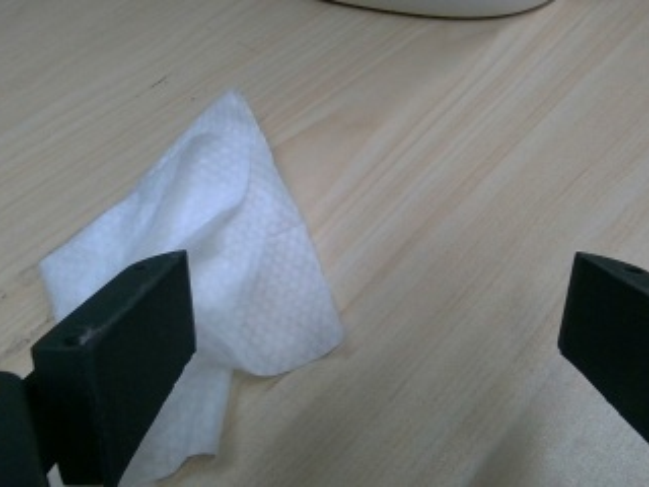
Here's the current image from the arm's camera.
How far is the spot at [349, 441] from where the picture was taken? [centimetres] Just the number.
11.9
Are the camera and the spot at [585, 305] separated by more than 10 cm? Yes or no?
no
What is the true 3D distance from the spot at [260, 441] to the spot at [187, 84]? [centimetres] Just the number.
16.7
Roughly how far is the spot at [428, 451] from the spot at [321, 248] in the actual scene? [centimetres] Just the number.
7.1
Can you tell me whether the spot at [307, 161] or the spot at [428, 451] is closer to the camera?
spot at [428, 451]
